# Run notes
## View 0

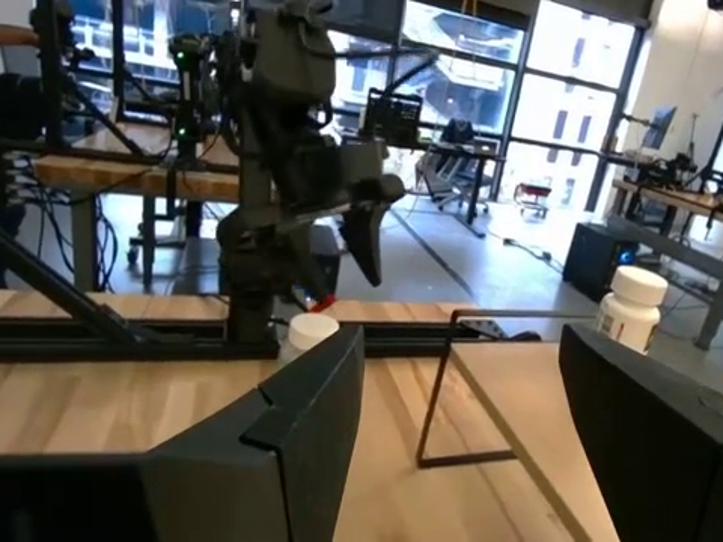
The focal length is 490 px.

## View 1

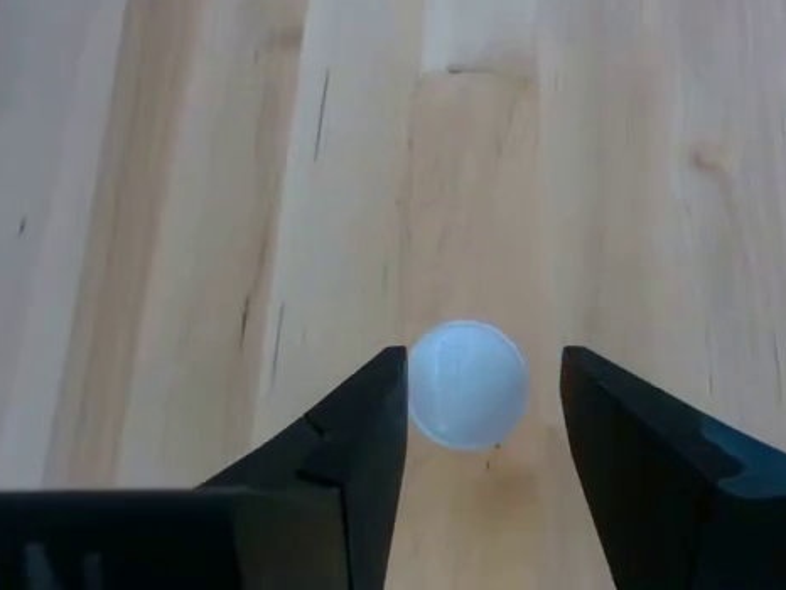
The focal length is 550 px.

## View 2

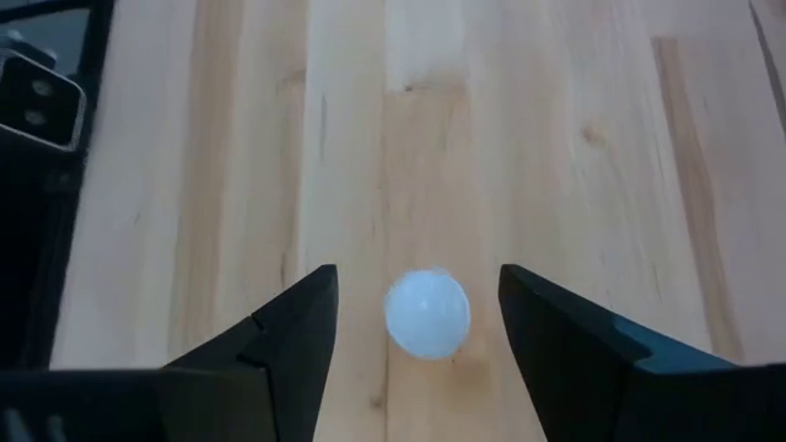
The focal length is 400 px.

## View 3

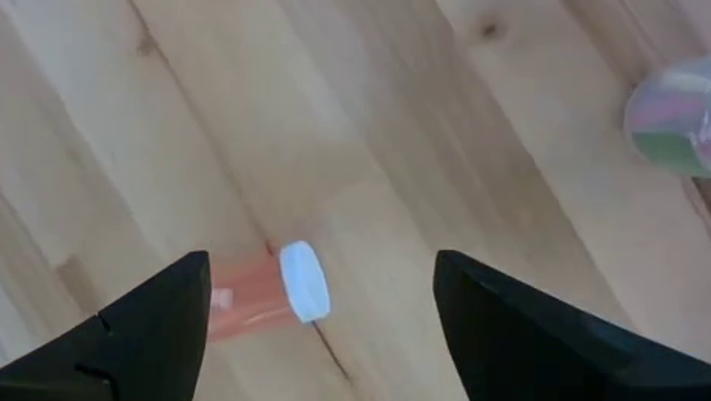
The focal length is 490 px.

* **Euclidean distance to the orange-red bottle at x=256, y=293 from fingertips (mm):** 77
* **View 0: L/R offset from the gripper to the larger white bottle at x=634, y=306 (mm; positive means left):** -161
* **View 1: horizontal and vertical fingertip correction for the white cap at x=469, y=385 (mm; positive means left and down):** 6, 4
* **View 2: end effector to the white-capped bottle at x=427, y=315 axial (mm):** 7
